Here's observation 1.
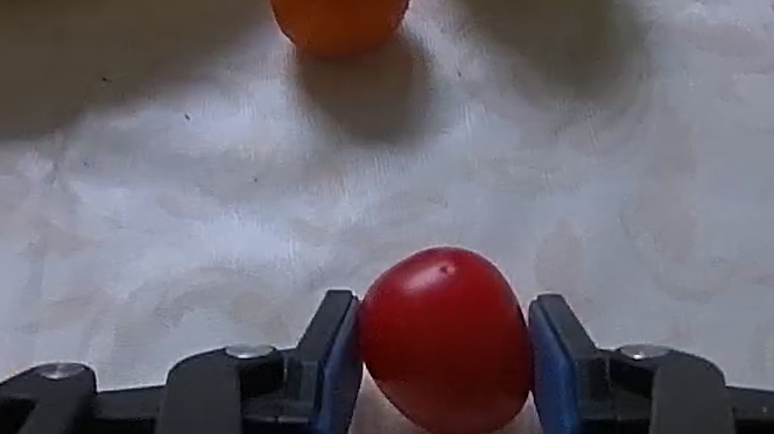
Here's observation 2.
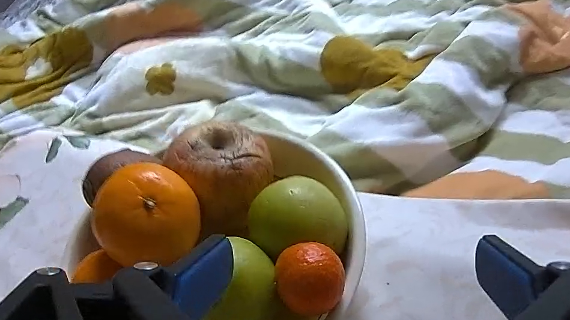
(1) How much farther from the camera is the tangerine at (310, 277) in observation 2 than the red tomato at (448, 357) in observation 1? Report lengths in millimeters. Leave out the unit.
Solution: 71
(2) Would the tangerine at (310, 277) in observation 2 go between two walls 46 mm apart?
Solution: yes
